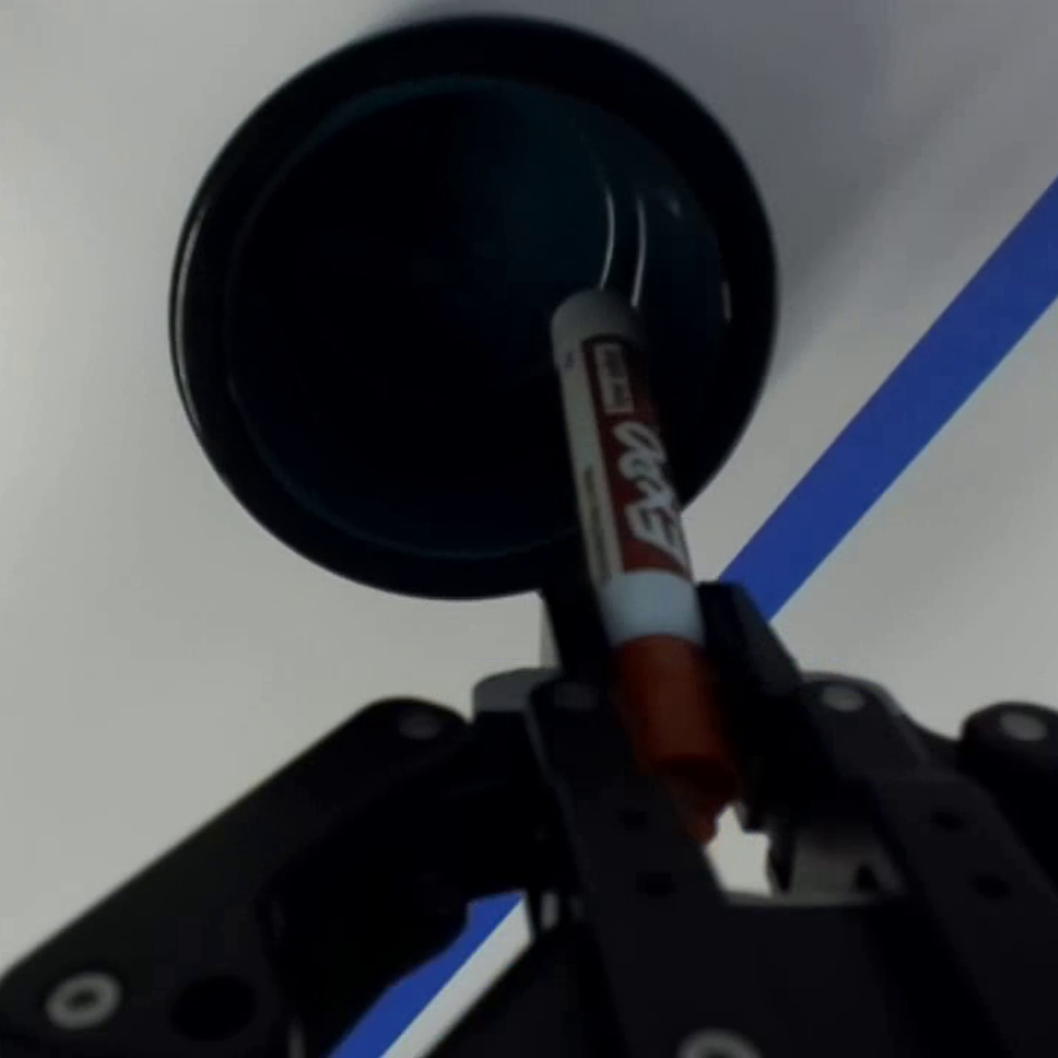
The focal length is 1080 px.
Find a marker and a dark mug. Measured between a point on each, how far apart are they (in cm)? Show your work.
Marker: pixel (623, 463), depth ≈ 18.5 cm
Dark mug: pixel (422, 318), depth ≈ 25.9 cm
Gap across the image ≈ 5.4 cm
Depth gap = 25.9 - 18.5 = 7.4 cm
Distance = √(gap across the image² + depth gap²) = √(5.4² + 7.4²) = 9.2 cm
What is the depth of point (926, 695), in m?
0.347
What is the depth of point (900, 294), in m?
0.282
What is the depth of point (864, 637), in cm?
33.4
